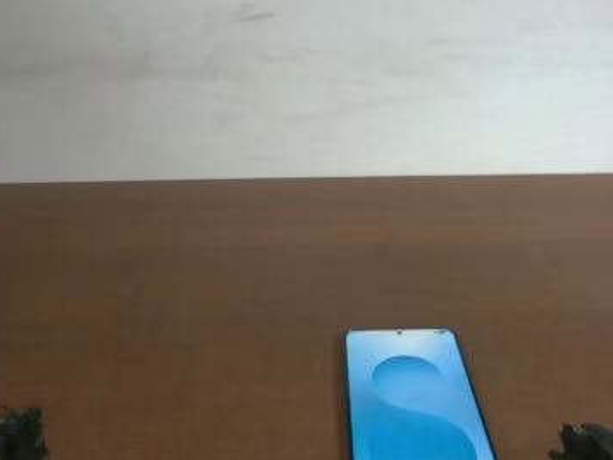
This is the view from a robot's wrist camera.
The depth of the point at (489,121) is 60 cm.
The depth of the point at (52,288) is 45 cm.
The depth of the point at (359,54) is 57 cm.
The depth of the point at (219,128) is 61 cm.
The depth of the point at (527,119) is 60 cm.
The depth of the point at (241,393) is 34 cm.
